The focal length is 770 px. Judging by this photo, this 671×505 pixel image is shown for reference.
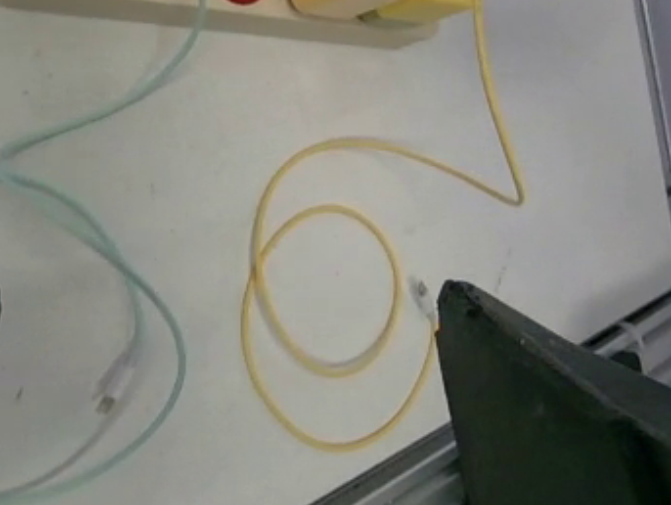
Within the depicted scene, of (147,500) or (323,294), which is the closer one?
(147,500)

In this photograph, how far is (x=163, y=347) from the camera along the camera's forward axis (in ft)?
1.16

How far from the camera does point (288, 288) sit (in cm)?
40.2

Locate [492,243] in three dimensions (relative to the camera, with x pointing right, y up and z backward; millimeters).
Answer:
(100, 6, -513)

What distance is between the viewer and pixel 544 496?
0.331ft

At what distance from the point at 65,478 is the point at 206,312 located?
0.10 metres

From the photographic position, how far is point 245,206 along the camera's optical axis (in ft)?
1.26

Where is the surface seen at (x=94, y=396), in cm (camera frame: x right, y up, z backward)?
(-10.6, -6.3, -33.1)

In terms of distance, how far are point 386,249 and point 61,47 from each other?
21.5cm

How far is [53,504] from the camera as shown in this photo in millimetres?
319

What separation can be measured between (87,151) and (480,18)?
11.16 inches

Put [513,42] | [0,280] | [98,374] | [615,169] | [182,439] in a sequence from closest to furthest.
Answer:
[0,280] → [98,374] → [182,439] → [513,42] → [615,169]

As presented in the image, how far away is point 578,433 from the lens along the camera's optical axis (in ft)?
0.30

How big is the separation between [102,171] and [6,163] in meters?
0.04

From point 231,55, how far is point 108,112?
7.7 centimetres

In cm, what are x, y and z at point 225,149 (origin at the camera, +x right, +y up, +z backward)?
(-5.5, 5.1, -37.6)

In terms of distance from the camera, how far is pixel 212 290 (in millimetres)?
371

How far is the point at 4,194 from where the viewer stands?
0.994 ft

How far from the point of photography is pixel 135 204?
34.3cm

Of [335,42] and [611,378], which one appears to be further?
[335,42]

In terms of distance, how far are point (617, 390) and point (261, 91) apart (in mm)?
319

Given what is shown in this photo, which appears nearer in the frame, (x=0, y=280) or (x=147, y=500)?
(x=0, y=280)

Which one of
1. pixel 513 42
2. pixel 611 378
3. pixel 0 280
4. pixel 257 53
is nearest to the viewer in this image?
pixel 611 378
